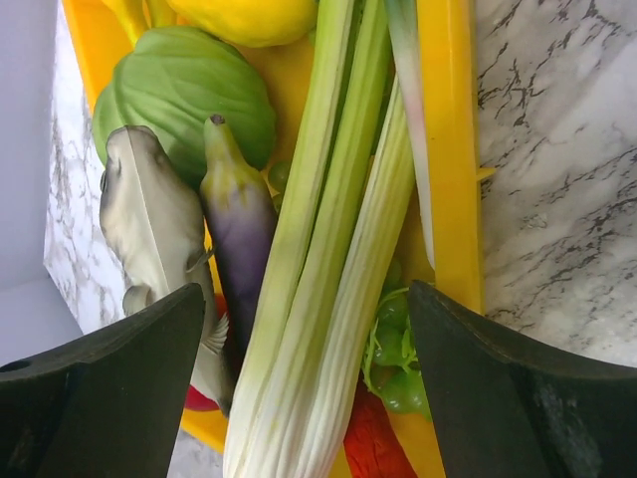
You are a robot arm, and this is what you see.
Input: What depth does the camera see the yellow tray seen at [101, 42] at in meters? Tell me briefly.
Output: 0.246 m from the camera.
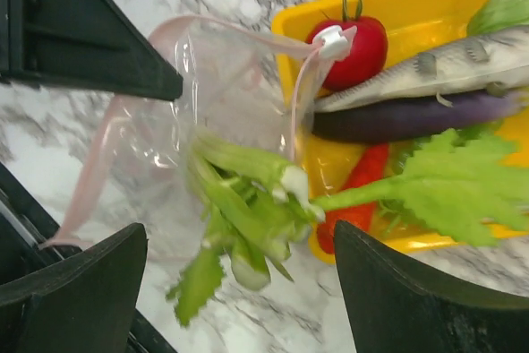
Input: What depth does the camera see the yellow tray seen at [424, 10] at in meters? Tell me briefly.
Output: 0.352 m from the camera.
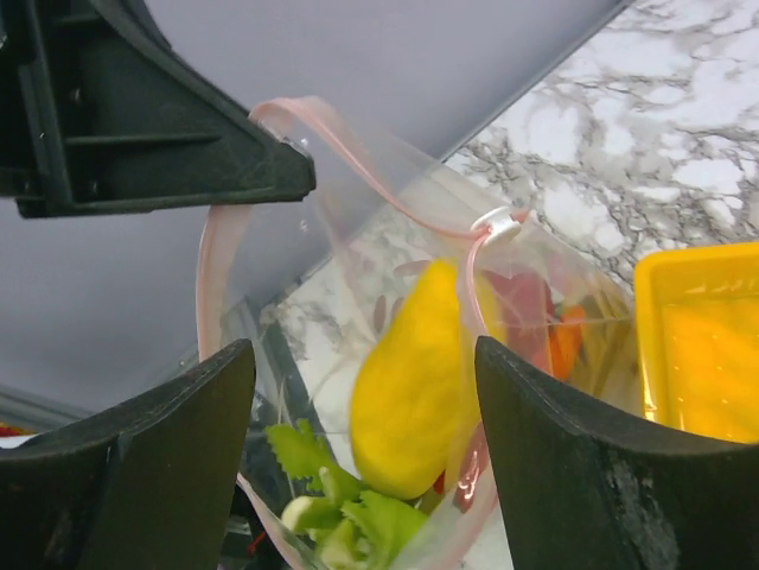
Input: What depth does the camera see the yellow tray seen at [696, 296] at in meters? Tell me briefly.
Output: 0.368 m from the camera.
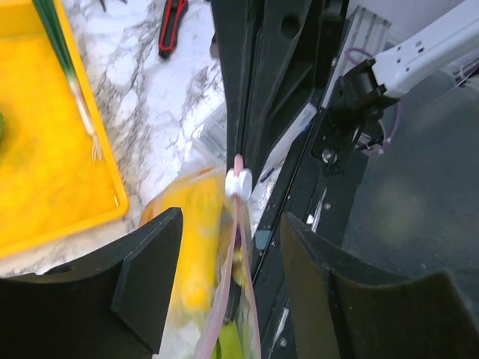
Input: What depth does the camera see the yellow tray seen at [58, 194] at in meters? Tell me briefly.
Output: 0.440 m from the camera.
